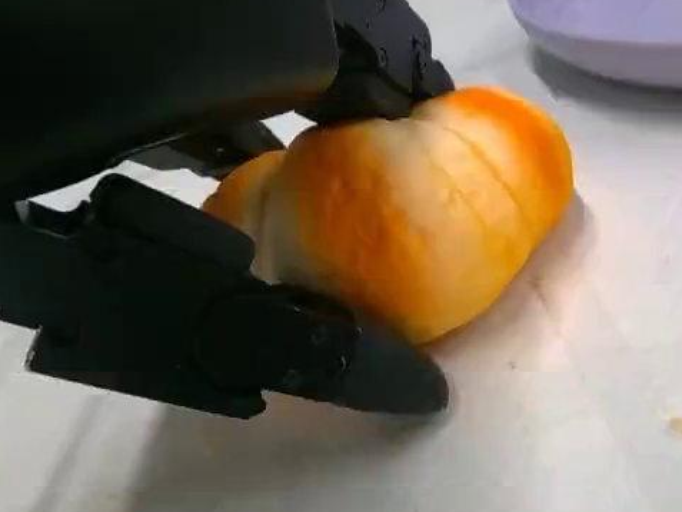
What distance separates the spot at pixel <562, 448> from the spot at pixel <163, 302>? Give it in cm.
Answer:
8.0
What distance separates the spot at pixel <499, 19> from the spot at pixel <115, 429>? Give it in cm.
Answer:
27.8
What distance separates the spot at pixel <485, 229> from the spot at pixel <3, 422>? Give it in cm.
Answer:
16.4
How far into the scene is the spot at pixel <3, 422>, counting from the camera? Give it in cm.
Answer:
18.4
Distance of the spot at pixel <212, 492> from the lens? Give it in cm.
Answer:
13.3
